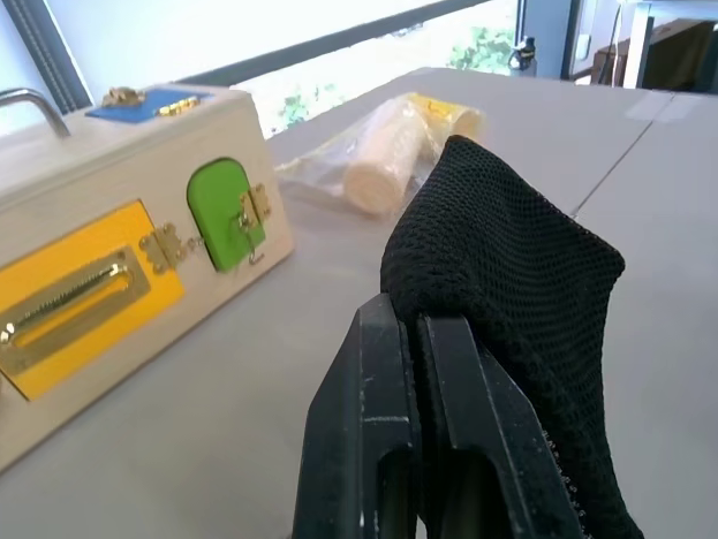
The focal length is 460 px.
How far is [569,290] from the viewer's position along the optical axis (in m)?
0.133

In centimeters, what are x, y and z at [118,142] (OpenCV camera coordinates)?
(-13.3, -7.1, 25.0)

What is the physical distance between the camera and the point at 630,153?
43.4 cm

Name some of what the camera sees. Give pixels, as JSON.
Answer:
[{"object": "mesh fabric", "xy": [506, 259]}]

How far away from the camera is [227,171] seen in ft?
1.001

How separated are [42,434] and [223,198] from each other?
0.179 meters

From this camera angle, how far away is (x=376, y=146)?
381 millimetres

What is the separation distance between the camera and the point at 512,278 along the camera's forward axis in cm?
11.5

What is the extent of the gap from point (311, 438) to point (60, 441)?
271mm

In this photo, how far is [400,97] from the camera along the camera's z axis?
448 millimetres

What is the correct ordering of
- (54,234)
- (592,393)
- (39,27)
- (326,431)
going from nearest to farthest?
(326,431), (592,393), (54,234), (39,27)

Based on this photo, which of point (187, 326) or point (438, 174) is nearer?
point (438, 174)

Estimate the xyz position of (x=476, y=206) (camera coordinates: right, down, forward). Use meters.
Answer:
(0.031, -0.017, 0.120)

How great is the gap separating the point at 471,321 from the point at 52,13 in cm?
74.4

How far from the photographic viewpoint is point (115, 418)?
26.9cm

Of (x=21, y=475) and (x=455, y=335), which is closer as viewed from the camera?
(x=455, y=335)

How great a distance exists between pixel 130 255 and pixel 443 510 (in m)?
0.260

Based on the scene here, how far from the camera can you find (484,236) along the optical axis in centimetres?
11.3
